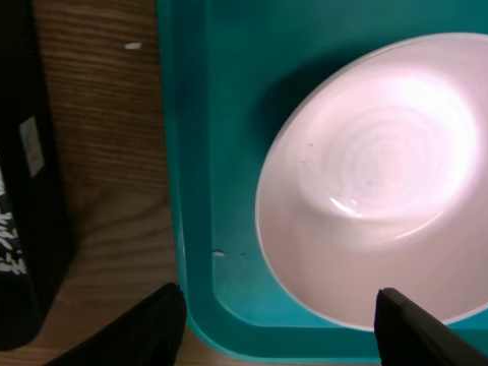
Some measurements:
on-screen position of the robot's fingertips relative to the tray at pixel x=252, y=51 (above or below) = Below.
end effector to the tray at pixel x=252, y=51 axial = 80 millimetres.
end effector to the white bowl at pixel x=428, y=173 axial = 77 millimetres.
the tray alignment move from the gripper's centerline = Left: 12 millimetres, up: 61 millimetres.
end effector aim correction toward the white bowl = Right: 73 millimetres, up: 6 millimetres.
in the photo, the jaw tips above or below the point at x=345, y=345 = Above.
